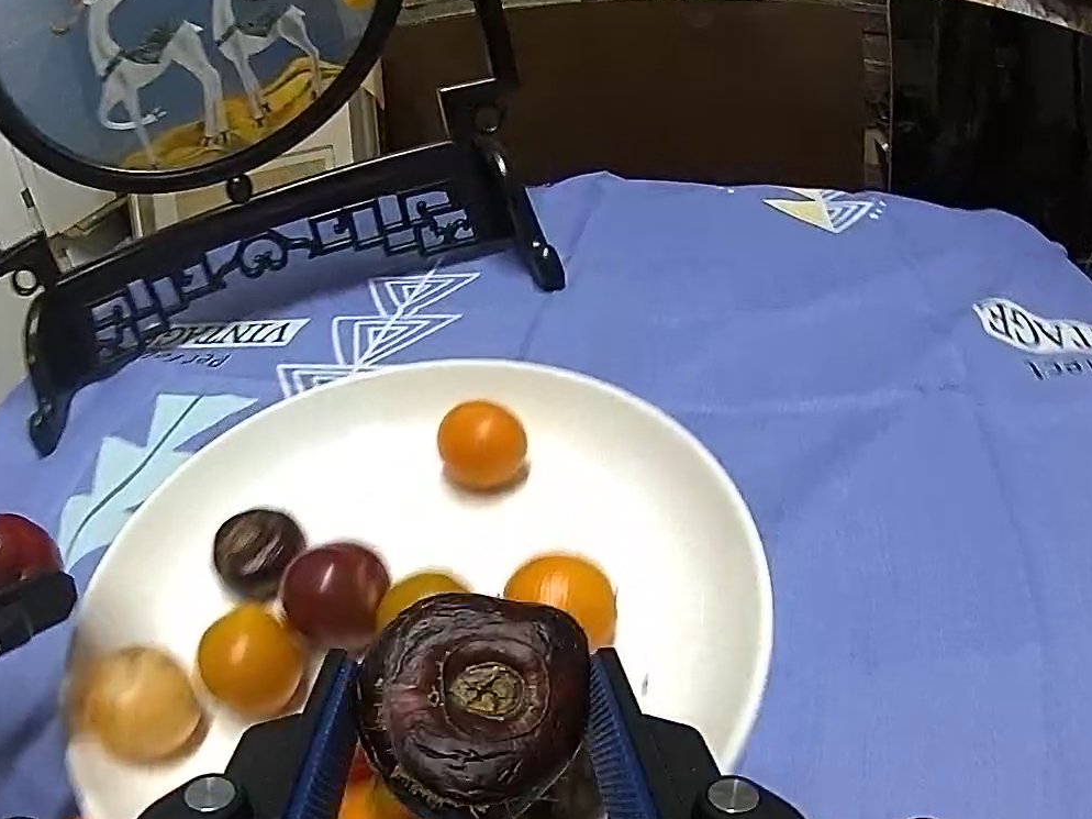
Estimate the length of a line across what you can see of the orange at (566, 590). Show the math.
Physical span ~ 3.4 cm
Edge pixels: (522, 565), (615, 618)
Span in the image = sqrt((615 - 522)**2 + (618 - 565)**2) = 107 px
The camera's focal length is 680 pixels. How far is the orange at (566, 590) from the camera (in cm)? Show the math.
Depth = focal length * physical span / span in the image = 680 * 3.4 / 107 = 21.6 cm
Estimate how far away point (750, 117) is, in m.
0.896
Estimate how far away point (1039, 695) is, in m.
0.168
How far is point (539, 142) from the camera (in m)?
1.055
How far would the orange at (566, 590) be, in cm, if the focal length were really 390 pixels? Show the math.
Depth = focal length * physical span / span in the image = 390 * 3.4 / 107 = 12.4 cm
